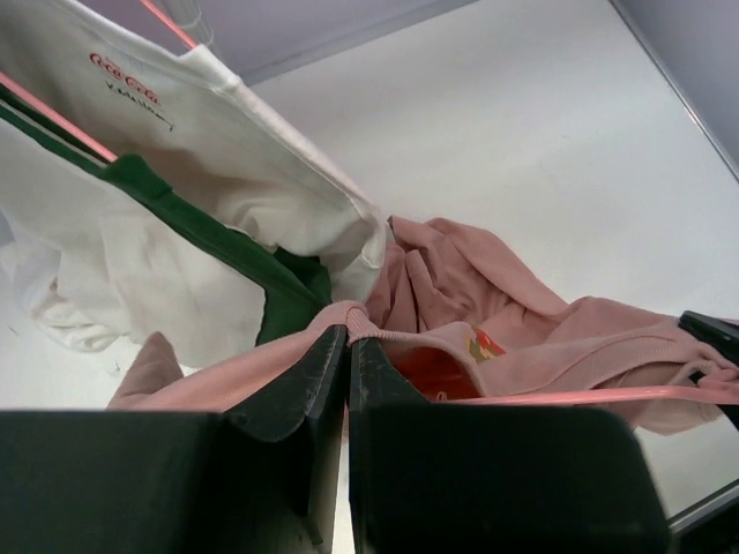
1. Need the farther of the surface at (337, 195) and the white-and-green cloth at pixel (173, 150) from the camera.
The white-and-green cloth at pixel (173, 150)
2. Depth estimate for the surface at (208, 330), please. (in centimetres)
49.5 cm
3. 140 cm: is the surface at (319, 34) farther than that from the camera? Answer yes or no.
No
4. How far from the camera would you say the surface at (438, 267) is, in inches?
20.6 in
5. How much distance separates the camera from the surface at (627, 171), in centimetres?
59.5 cm
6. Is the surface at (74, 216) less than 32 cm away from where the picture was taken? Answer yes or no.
No
